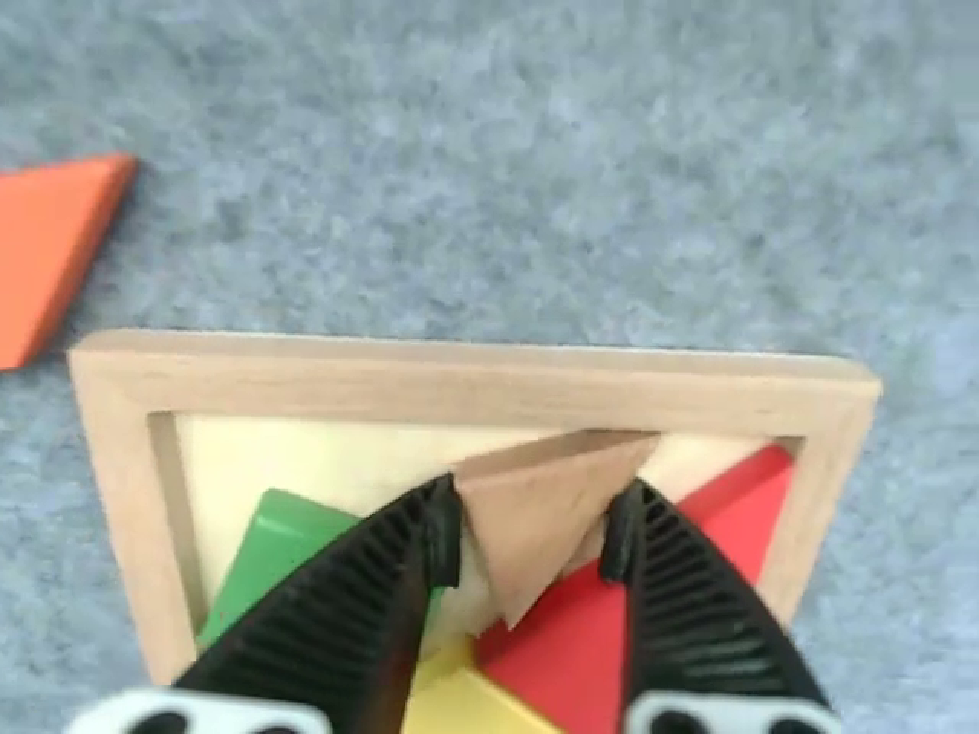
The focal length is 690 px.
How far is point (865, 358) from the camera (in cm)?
11.1
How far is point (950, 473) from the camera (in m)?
0.123
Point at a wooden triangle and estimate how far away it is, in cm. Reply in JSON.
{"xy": [536, 496], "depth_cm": 10.9}
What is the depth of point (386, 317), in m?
0.107
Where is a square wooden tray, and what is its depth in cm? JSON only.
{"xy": [158, 390], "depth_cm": 10.4}
